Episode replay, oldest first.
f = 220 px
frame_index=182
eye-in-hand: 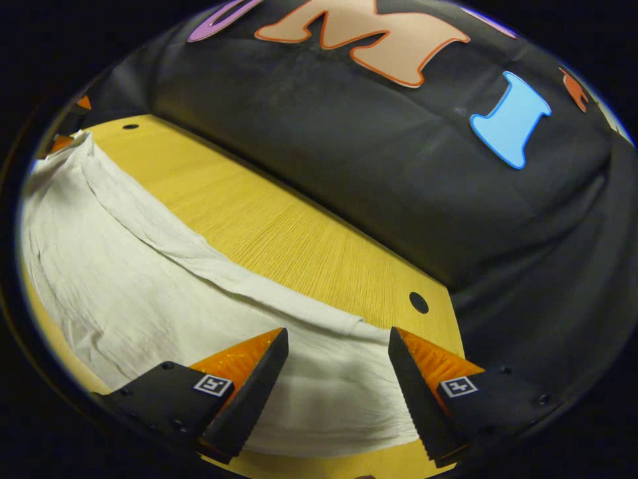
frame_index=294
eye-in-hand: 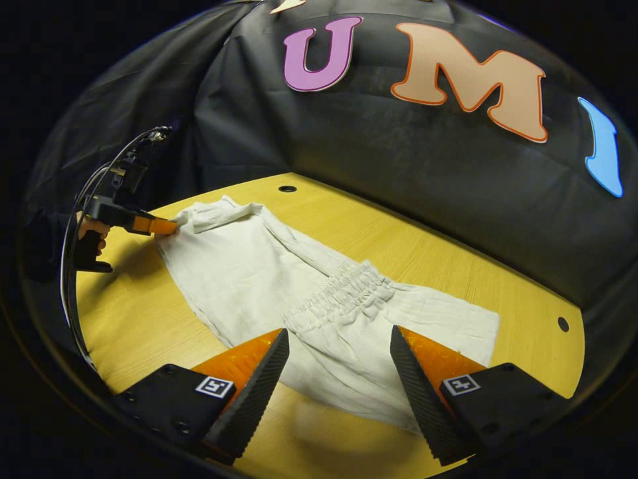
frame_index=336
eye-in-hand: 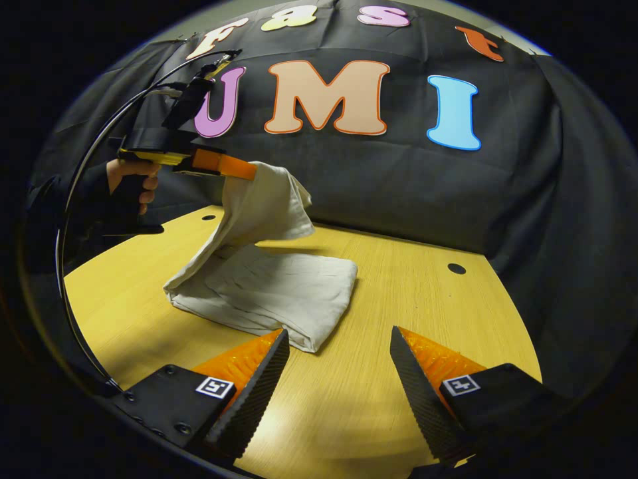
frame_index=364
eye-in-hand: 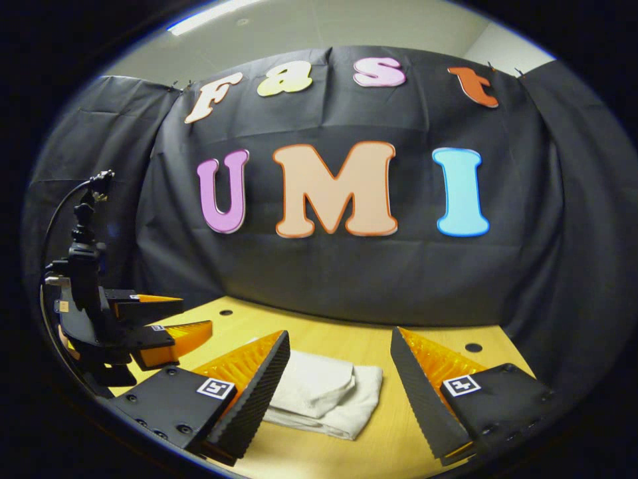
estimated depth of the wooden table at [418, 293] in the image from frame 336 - 15.6 inches.
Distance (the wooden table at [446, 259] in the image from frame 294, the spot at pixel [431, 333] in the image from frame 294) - 9.6 inches.
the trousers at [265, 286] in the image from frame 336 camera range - 14.5 inches.
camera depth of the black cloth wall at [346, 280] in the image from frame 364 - 24.1 inches.
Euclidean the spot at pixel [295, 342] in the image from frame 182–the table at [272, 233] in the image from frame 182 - 6.7 inches.
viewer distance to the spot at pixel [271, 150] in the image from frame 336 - 24.2 inches.
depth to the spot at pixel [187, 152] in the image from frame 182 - 12.0 inches.
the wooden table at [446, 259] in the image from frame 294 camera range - 15.4 inches.
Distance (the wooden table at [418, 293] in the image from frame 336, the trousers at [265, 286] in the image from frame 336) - 12.1 inches.
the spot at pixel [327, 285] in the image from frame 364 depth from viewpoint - 25.2 inches.
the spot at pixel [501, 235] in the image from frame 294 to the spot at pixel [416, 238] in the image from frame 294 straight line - 8.7 inches.
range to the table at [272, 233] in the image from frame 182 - 11.3 inches.
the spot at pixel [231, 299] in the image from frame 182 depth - 6.8 inches.
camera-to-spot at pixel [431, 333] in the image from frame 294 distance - 8.2 inches.
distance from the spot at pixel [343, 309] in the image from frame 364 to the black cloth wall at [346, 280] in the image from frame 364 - 5.1 inches.
